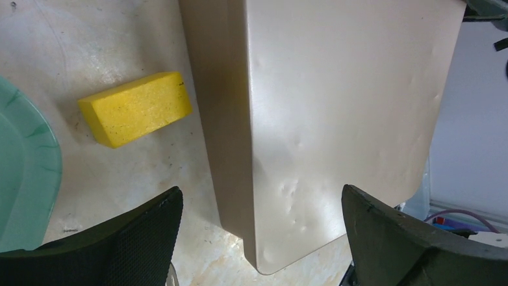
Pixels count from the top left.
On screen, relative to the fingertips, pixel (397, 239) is lower.
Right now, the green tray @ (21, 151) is 116 millimeters from the gripper tips.
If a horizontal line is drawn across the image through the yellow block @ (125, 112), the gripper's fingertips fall below it.
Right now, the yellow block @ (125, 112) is 81 millimeters from the gripper tips.
